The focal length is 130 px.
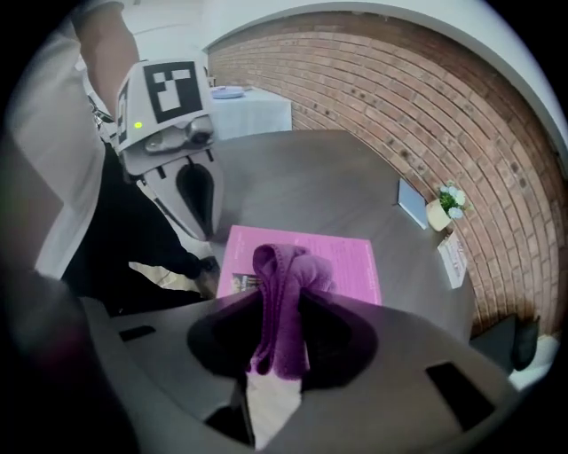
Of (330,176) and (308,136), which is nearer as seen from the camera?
(330,176)

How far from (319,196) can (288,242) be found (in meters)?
0.158

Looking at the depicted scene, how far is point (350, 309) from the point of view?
0.058 meters

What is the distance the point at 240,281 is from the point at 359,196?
35.0cm

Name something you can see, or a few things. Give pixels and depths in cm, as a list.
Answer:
- book (351, 266): 19.0 cm
- cloth (282, 301): 8.7 cm

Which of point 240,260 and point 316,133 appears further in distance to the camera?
point 316,133

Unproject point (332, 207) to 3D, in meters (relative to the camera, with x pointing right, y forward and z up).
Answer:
(0.111, 0.289, 0.039)

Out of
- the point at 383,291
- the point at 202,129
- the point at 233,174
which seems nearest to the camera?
the point at 202,129

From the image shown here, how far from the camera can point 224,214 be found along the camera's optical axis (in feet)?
0.754

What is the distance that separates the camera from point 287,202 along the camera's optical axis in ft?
0.885

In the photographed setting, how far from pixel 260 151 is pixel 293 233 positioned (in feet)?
0.914

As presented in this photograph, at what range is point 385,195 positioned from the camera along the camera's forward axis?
1.213 feet

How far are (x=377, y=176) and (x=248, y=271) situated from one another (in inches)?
20.65

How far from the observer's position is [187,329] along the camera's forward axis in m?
0.038

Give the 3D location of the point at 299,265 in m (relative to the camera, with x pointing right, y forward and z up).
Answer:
(0.013, 0.105, -0.033)

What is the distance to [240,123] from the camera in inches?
29.39

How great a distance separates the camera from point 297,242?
19.4 cm

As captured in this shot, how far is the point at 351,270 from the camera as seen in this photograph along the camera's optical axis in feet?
0.615
